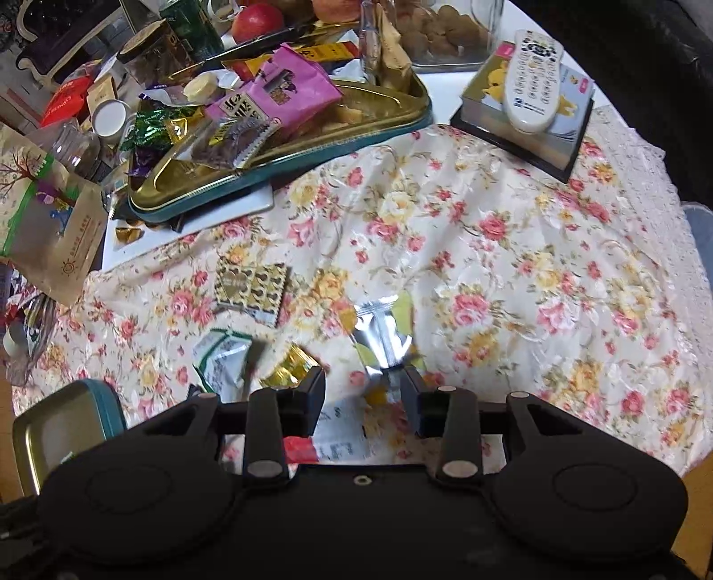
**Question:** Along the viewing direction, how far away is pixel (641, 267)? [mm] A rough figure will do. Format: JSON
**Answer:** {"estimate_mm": 207}

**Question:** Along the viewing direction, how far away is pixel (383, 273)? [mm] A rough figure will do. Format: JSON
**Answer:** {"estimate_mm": 252}

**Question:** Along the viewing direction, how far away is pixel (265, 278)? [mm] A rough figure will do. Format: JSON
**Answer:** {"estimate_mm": 259}

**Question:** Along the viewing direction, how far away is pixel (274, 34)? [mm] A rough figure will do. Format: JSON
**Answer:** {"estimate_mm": 260}

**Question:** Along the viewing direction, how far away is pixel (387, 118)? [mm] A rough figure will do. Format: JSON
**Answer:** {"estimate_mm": 255}

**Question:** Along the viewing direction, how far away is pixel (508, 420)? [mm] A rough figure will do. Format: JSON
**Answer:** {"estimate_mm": 81}

